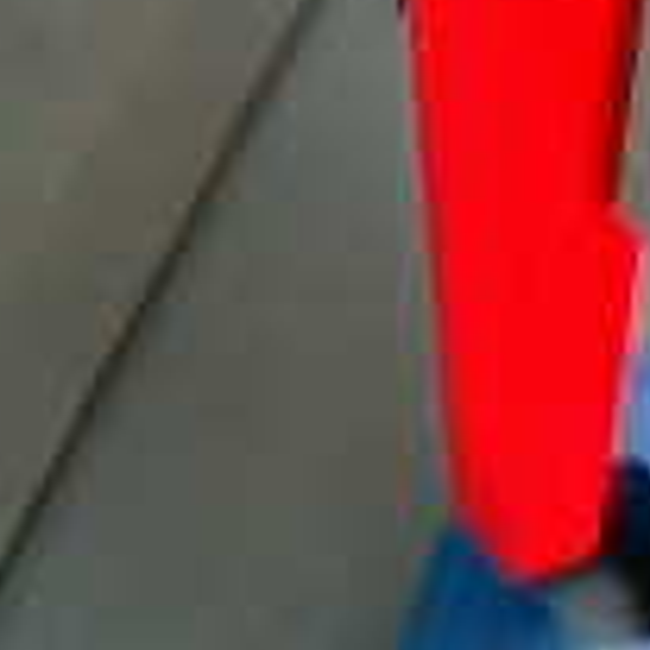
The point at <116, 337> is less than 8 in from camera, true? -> nope
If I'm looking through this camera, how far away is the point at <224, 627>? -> approximately 12.6 in
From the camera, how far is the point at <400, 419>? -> approximately 13.4 in
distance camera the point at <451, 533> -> approximately 10.6 in
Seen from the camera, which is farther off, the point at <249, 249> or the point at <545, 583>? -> the point at <249, 249>
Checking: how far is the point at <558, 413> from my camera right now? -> approximately 7.1 in
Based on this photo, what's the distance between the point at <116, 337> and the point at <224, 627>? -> approximately 3.6 in
